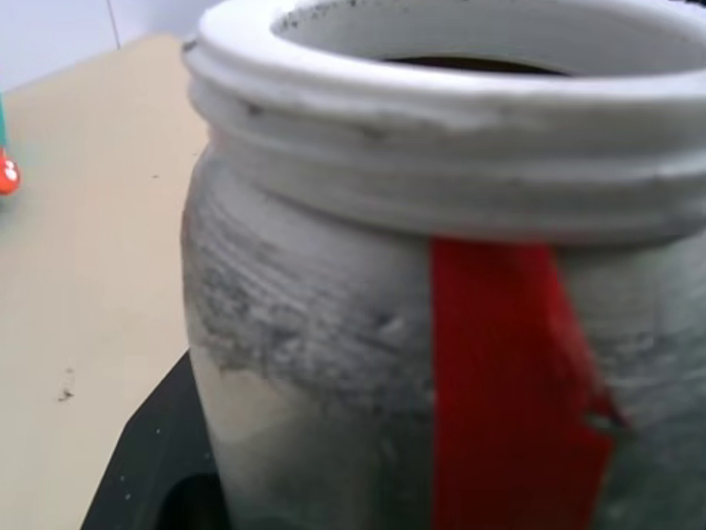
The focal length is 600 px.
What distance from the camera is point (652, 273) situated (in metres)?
0.06

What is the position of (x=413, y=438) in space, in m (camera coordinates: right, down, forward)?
(0.006, 0.016, 0.055)

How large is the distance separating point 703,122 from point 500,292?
2.3 cm

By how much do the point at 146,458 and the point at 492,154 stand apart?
4.7cm

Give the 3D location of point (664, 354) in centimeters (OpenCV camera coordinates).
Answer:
(3.0, 0.9, 5.6)

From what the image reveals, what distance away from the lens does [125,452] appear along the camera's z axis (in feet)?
0.21

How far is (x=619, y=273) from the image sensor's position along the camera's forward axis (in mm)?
55

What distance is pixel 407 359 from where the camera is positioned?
2.13 inches

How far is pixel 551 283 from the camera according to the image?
5.3cm

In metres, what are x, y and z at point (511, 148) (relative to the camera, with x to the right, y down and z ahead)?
(0.013, -0.010, 0.048)

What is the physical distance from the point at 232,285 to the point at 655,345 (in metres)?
0.04

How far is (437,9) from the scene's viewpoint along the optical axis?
0.208ft

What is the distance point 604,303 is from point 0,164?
400mm

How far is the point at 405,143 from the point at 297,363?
23 millimetres

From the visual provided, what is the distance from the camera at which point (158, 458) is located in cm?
6.3

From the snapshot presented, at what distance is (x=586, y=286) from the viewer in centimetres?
5.4

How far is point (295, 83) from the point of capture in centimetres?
5.1

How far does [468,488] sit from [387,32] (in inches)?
1.87
